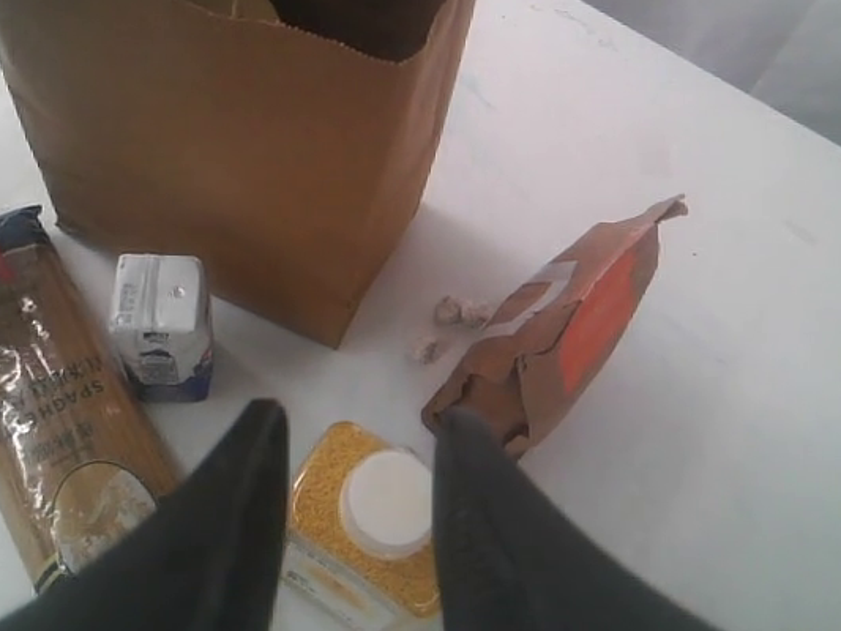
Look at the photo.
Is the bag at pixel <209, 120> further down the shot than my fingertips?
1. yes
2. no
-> 2
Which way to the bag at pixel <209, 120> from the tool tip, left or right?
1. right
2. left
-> 2
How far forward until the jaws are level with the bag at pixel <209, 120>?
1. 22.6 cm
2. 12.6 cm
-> 1
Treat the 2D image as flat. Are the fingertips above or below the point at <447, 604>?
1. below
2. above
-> 2
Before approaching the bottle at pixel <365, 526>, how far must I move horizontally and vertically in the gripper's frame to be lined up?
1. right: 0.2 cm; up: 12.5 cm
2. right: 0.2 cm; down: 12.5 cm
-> 2
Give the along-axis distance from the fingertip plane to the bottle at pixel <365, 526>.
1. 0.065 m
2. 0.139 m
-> 2
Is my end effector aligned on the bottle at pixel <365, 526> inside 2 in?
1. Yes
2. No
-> 2
